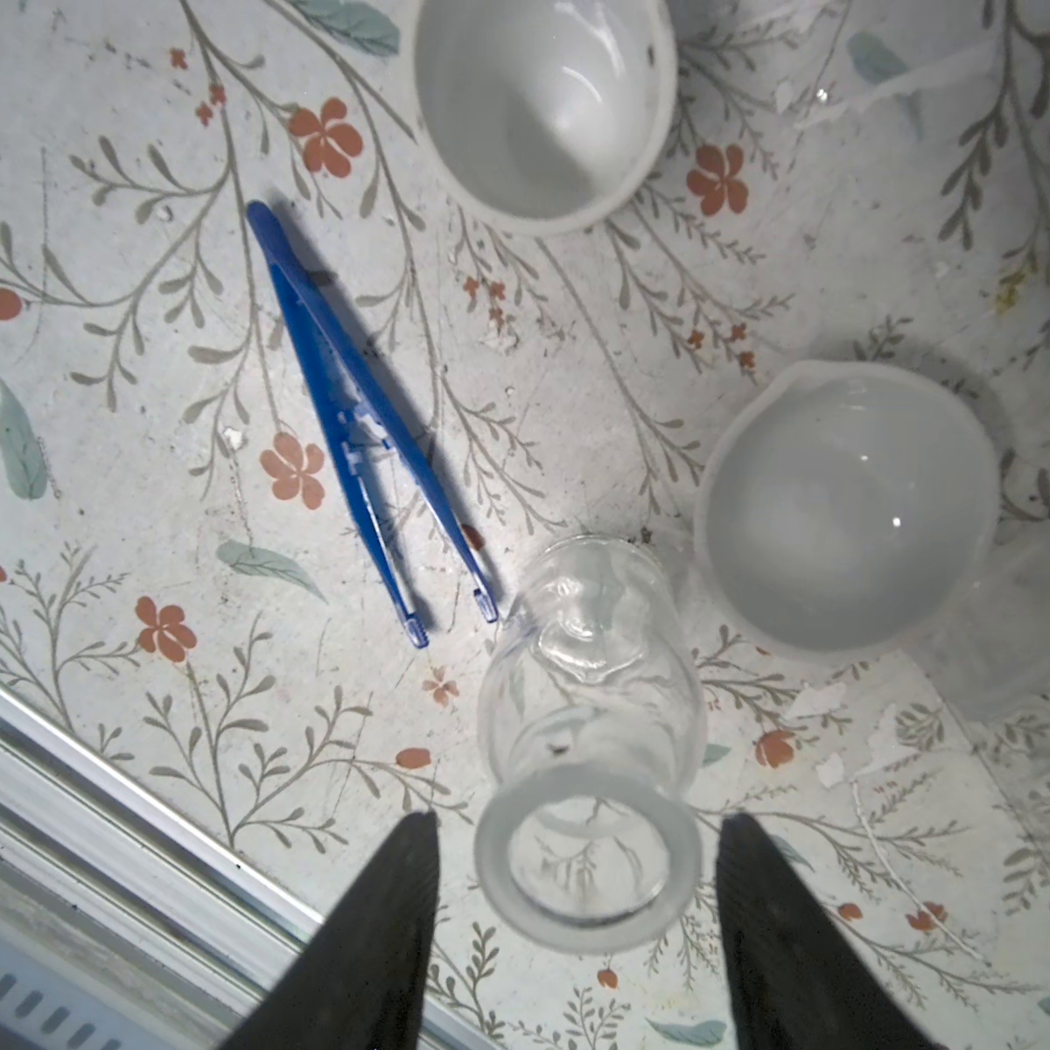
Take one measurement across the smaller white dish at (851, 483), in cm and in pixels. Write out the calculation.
Actual size ≈ 6.4 cm
Edges: (746, 410), (941, 605)
Size in the image = √((941 - 746)² + (605 - 410)²) = 276 px
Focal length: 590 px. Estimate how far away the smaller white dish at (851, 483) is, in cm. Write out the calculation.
Depth = focal length × actual size / size in the image = 590 × 6.4 / 276 = 13.7 cm
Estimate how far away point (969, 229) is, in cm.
13.3
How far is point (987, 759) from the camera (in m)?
0.172
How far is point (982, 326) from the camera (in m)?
0.139
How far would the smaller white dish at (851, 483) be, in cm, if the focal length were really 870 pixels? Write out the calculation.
Depth = focal length × actual size / size in the image = 870 × 6.4 / 276 = 20.2 cm
